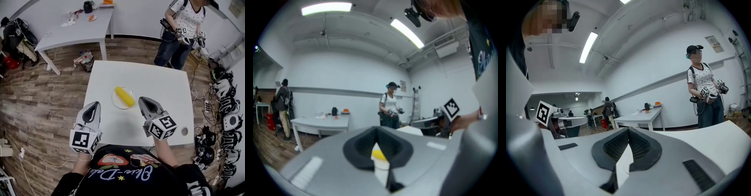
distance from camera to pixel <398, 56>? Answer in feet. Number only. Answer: 6.8
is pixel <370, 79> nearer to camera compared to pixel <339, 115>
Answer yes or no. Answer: no
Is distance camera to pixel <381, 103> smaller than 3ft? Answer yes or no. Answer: no
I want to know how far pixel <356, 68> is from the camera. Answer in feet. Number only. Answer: 5.7
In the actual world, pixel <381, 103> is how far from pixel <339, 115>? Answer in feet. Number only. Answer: 3.7
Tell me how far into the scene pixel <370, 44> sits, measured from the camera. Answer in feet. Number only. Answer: 5.1
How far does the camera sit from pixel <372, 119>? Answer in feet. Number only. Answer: 6.3
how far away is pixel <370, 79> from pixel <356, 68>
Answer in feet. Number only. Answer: 2.0
